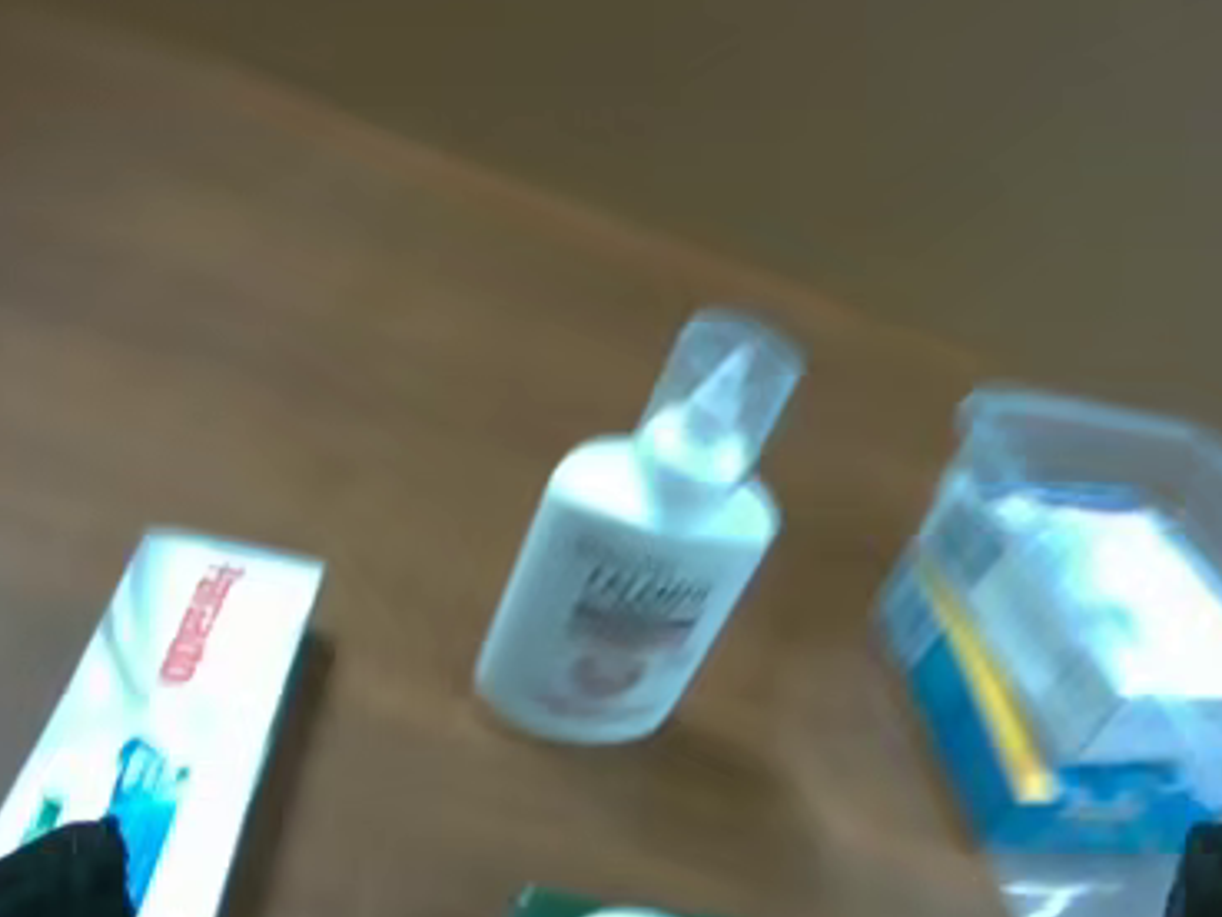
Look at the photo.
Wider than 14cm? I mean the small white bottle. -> no
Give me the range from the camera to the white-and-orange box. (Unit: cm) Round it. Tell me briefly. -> The camera sees the white-and-orange box at a depth of 25cm.
